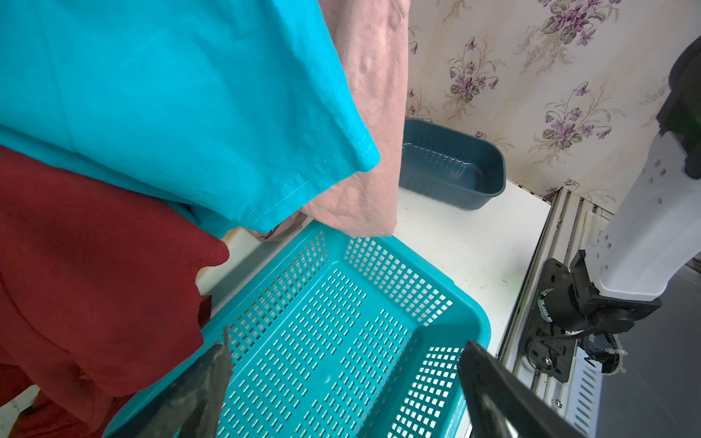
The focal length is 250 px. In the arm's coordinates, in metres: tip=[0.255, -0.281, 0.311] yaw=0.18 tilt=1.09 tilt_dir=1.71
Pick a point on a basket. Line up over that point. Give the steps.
Basket: pixel (351, 324)
Where the gripper would land: (328, 390)
Offset right in the picture ~ 0.033 m
Offset up in the picture ~ 0.081 m
Picture right, in the arm's axes = (cos(yaw), sin(yaw)) = (cos(0.18), sin(0.18)) = (0.984, 0.179)
Picture up, in the arm's axes = (-sin(yaw), cos(yaw)) = (-0.179, 0.984)
Move = offset right * picture right + offset up * picture up = 0.033 * (0.984, 0.179) + 0.081 * (-0.179, 0.984) = (0.018, 0.086) m
Target = tip + move = (0.255, -0.281) + (0.018, 0.086) = (0.273, -0.195) m
Length of the move = sqrt(0.018**2 + 0.086**2) = 0.088 m
Lined up before moving (within 0.02 m)? 0.088 >= 0.02, so no
